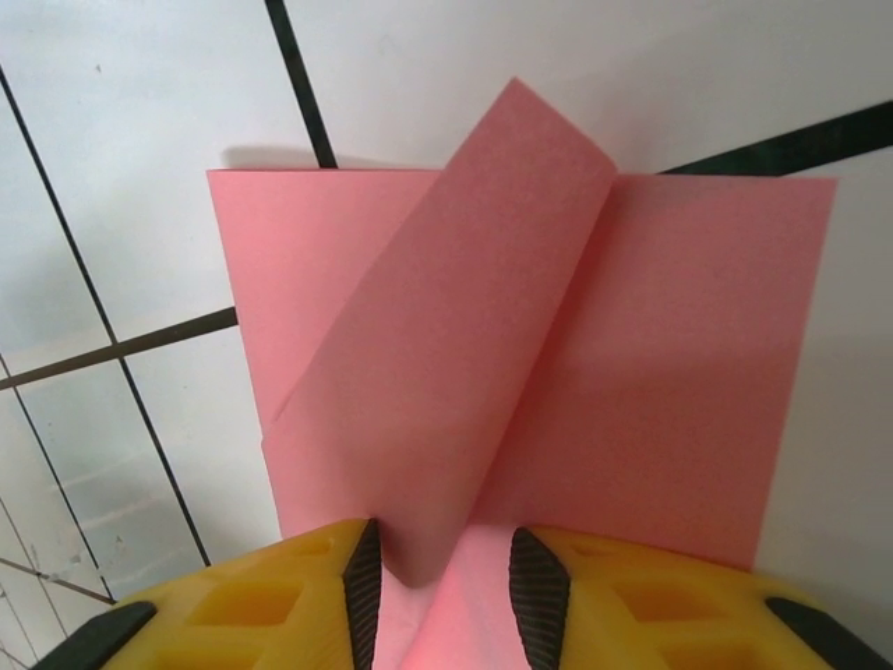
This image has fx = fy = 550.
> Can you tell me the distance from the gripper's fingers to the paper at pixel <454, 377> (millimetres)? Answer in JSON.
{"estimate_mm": 32}
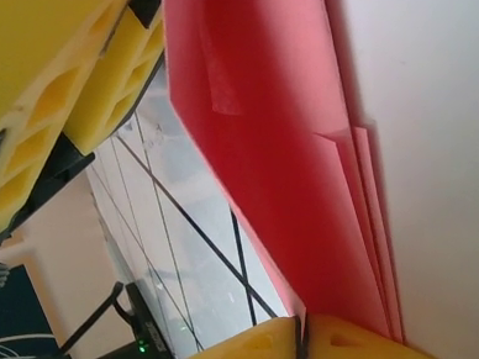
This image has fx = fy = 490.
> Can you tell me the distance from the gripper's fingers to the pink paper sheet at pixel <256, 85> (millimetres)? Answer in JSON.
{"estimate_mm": 50}
